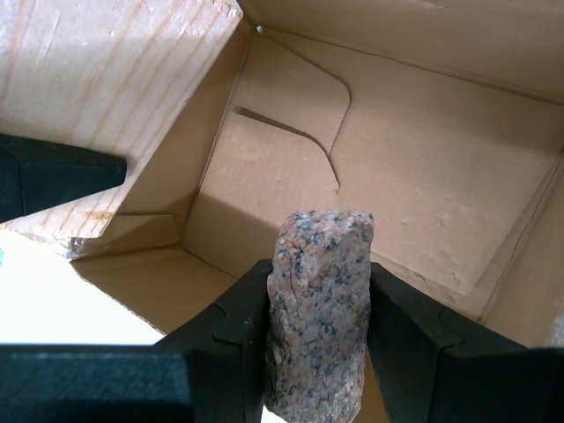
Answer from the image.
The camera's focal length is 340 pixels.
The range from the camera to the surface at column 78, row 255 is 0.21 metres.
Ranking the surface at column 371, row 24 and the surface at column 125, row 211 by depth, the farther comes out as the surface at column 125, row 211.
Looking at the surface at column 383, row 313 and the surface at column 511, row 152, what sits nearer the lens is the surface at column 383, row 313.
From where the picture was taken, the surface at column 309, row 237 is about 0.07 metres away.
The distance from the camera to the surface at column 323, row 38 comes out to 0.24 metres.
